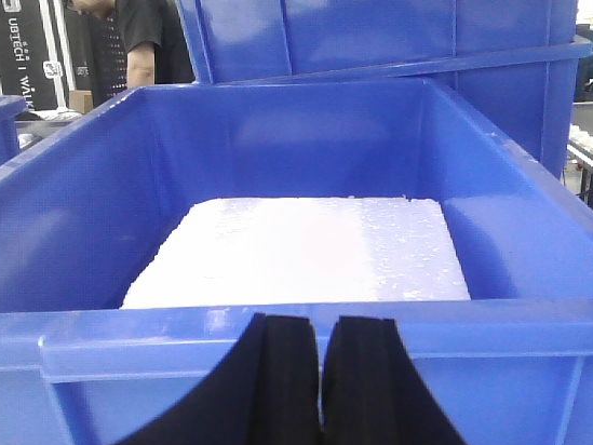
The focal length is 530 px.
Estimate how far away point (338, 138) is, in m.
0.630
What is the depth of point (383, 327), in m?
0.112
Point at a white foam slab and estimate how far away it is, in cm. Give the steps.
Position in the image: (297, 248)
Edge pixels: (156, 254), (453, 246)
Size in the image = √((453 − 156)² + (254 − 246)²) = 297 px
Real size ≈ 24.2 cm
Depth = focal length × real size / size in the image = 530 × 24.2 / 297 = 43.2 cm
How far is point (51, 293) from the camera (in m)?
0.384
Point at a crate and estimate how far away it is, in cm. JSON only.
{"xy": [211, 344], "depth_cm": 18.9}
